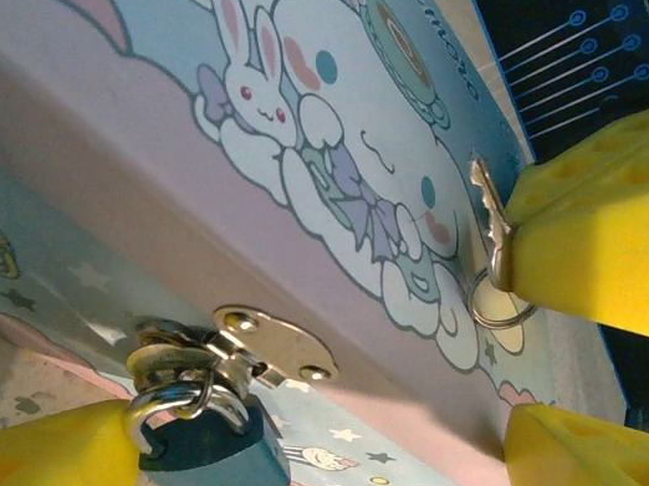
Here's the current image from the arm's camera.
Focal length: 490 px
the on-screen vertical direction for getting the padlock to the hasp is up
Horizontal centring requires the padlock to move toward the right.
